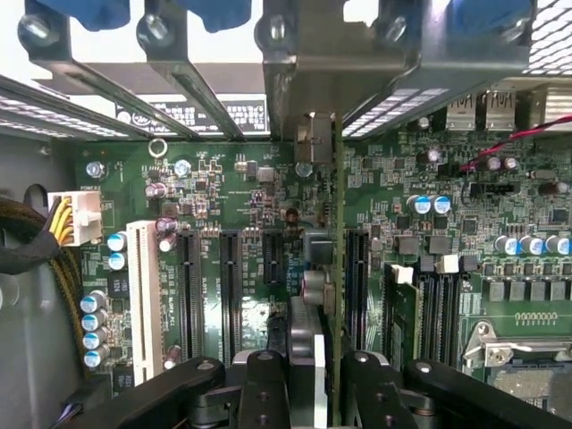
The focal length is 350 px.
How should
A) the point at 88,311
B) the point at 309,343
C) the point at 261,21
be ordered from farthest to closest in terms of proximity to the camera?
the point at 88,311 → the point at 309,343 → the point at 261,21

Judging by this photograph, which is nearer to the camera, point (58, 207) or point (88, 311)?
point (58, 207)

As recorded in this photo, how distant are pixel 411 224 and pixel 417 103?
0.315 ft

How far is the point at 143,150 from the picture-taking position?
16.7cm

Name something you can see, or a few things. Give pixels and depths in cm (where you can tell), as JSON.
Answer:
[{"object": "green motherboard", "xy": [242, 196], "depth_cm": 17.1}, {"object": "gpu", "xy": [327, 267]}]

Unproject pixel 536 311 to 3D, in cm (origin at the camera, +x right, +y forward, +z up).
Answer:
(13.0, 18.0, -4.8)

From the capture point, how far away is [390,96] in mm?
81

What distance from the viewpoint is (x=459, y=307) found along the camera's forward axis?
175 millimetres

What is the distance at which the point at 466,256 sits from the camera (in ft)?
0.525

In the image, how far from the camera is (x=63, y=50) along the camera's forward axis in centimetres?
6.1

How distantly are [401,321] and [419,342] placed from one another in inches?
1.16

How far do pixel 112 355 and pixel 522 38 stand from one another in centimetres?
19.9

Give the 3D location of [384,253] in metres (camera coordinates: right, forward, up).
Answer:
(0.050, 0.176, -0.017)

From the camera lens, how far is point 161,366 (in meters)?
0.171

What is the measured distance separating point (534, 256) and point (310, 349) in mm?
137

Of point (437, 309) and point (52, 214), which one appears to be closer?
point (52, 214)

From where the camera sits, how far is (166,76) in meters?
0.071

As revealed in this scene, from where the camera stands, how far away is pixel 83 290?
173 mm
